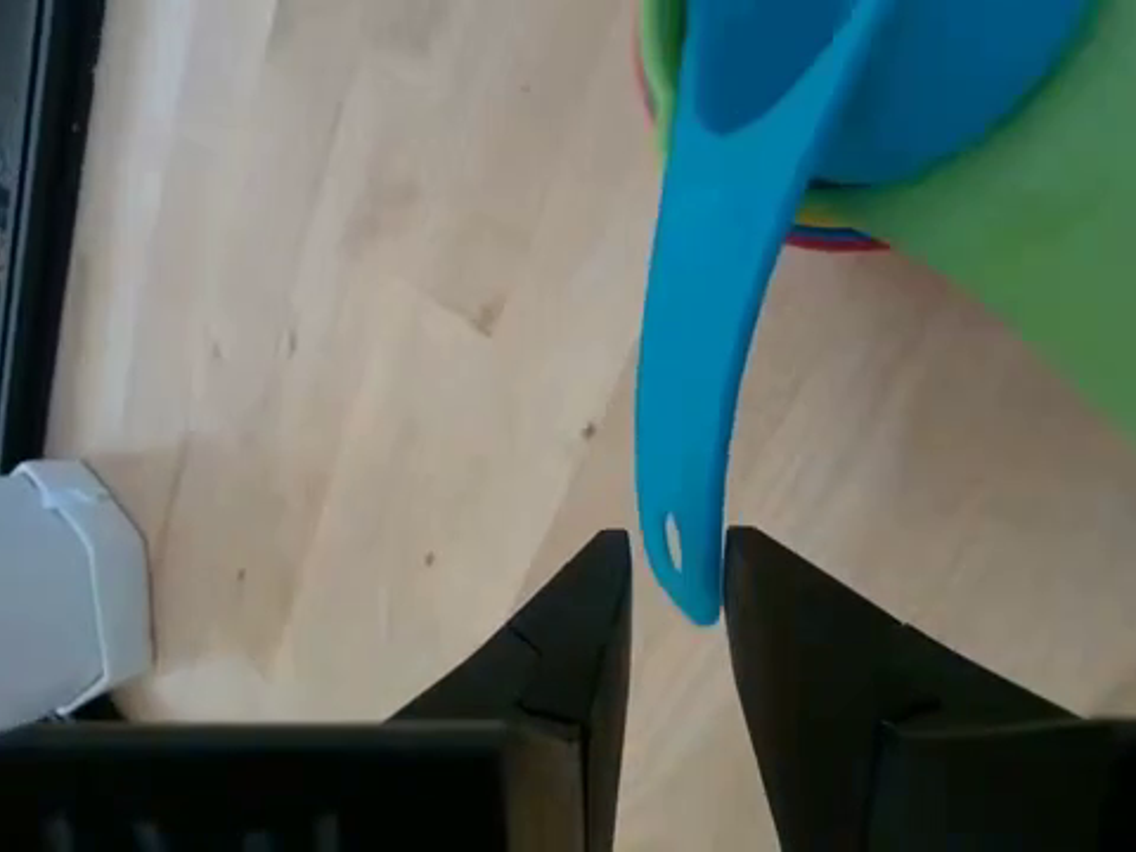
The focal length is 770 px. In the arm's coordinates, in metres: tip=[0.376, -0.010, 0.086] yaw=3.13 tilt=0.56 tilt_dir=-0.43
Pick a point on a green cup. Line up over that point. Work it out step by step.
Green cup: pixel (1130, 261)
Going straight down, the gripper lands at: (842, 465)
Error right in the image ≈ 0.055 m
Error up in the image ≈ 0.047 m
Image right, in the arm's axes = (cos(yaw), sin(yaw)) = (cos(3.13), sin(3.13)) = (-1.000, 0.012)
Image up, in the arm's axes = (-sin(yaw), cos(yaw)) = (-0.012, -1.000)
Move = error right × image right + error up × image up = 0.055 × (-1.000, 0.012) + 0.047 × (-0.012, -1.000) = (-0.056, -0.046) m
Target = tip + move = (0.376, -0.010) + (-0.056, -0.046) = (0.320, -0.056) m
Distance to move = √((-0.056)² + (-0.046)²) = 0.072 m
Lined up before the move (within 0.02 m)? 0.072 ≥ 0.02, so no
